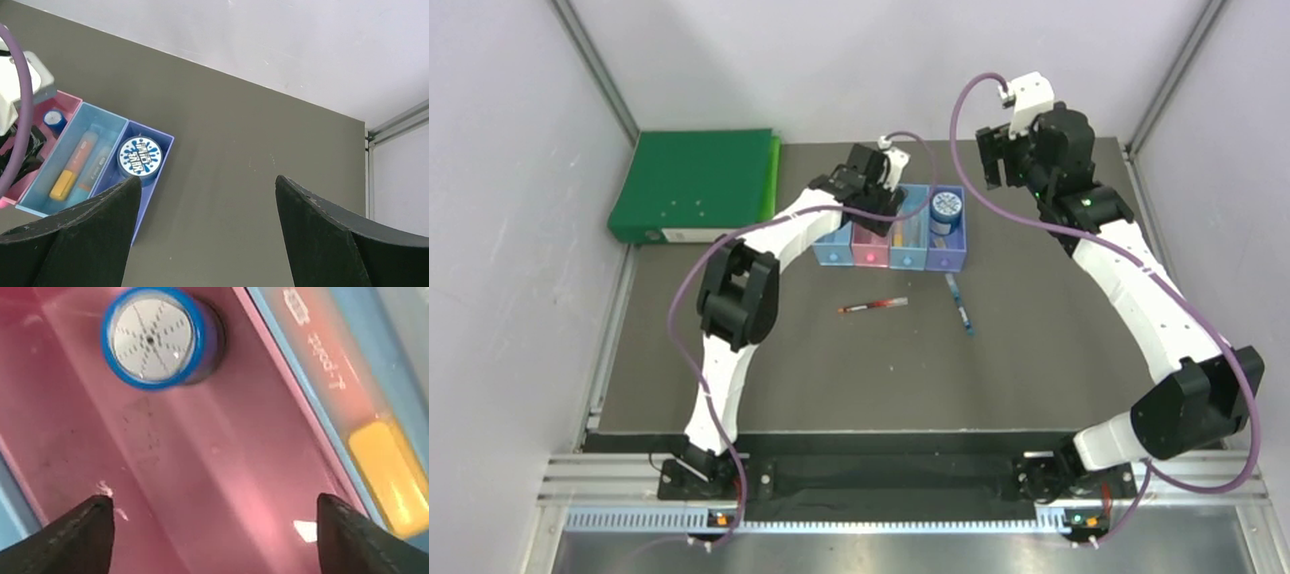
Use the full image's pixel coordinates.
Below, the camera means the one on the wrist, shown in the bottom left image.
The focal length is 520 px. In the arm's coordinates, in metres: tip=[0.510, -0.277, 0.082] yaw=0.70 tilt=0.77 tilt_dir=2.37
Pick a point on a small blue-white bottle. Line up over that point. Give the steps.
Small blue-white bottle: at (156, 338)
Spot straight below the gripper: (226, 475)
Gap right in the picture ≈ -0.012 m
Gap up in the picture ≈ 0.047 m
Picture right, in the arm's axes = (cos(yaw), sin(yaw)) = (cos(0.70), sin(0.70)) = (0.765, 0.644)
Picture up, in the arm's axes = (-sin(yaw), cos(yaw)) = (-0.644, 0.765)
Move = gap right * picture right + gap up * picture up = -0.012 * (0.765, 0.644) + 0.047 * (-0.644, 0.765) = (-0.039, 0.028) m
Target = tip + move = (0.510, -0.277) + (-0.039, 0.028) = (0.471, -0.249) m
Length of the move = sqrt((-0.039)^2 + 0.028^2) = 0.048 m
Already lined up (within 0.02 m)? 0.048 >= 0.02, so no
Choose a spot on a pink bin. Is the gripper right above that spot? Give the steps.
Pink bin: at (241, 560)
Spot straight below the gripper: (226, 475)
Gap right in the picture ≈ 0.006 m
Gap up in the picture ≈ -0.034 m
Picture right, in the arm's axes = (cos(yaw), sin(yaw)) = (cos(0.70), sin(0.70)) = (0.765, 0.644)
Picture up, in the arm's axes = (-sin(yaw), cos(yaw)) = (-0.644, 0.765)
Move = gap right * picture right + gap up * picture up = 0.006 * (0.765, 0.644) + (-0.034) * (-0.644, 0.765) = (0.026, -0.022) m
Target = tip + move = (0.510, -0.277) + (0.026, -0.022) = (0.536, -0.299) m
Length of the move = sqrt(0.026^2 + (-0.022)^2) = 0.034 m
Lined up (within 0.02 m)? 0.034 >= 0.02, so no
